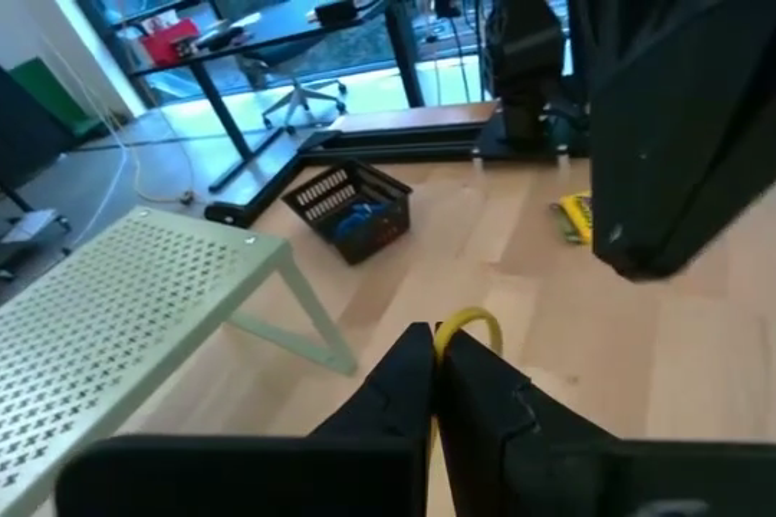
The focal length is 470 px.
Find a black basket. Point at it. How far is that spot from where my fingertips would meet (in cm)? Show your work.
Where the fingertips would meet: pixel (429, 344), depth ≈ 11.0 cm
Black basket: pixel (364, 217), depth ≈ 54.0 cm
Forward = object depth - fingertip depth = 54.0 - 11.0 = 43.0 cm
Right of the fingertips ≈ -3.6 cm
Down from the fingertips ≈ -7.2 cm
Distance = √(forward² + right² + down²) = √(43.0² + (-3.6)² + (-7.2)²) = 43.7 cm
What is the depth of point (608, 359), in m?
0.35
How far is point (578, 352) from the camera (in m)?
0.37
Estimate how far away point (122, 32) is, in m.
4.21
